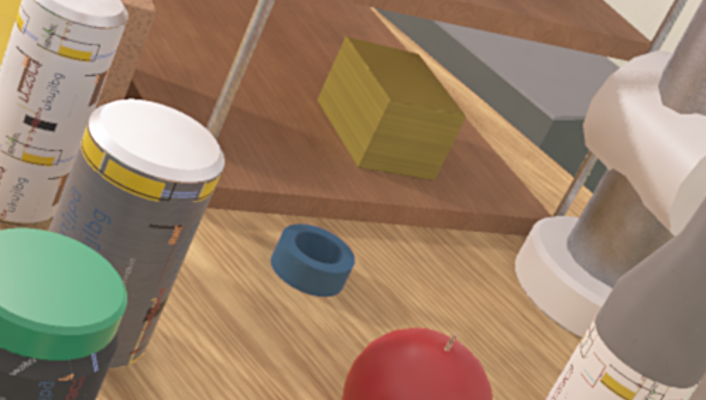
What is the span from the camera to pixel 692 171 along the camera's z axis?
2.579 ft

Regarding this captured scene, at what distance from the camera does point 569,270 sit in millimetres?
859

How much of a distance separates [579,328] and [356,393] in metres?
0.262

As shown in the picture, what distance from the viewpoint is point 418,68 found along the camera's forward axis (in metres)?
0.949

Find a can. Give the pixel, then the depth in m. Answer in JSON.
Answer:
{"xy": [44, 98], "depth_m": 0.669}

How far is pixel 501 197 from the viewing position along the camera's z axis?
0.960 m

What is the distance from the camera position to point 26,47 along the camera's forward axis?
0.661 m

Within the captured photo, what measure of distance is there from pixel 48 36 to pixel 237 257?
0.623 feet

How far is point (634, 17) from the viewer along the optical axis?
9.438ft

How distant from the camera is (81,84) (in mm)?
671

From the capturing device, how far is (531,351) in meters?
0.821

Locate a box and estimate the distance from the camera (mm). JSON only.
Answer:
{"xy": [390, 109], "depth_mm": 882}

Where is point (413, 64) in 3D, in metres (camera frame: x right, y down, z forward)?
(0.045, -0.102, 0.952)

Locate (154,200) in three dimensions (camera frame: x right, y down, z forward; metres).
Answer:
(-0.090, 0.000, 0.585)
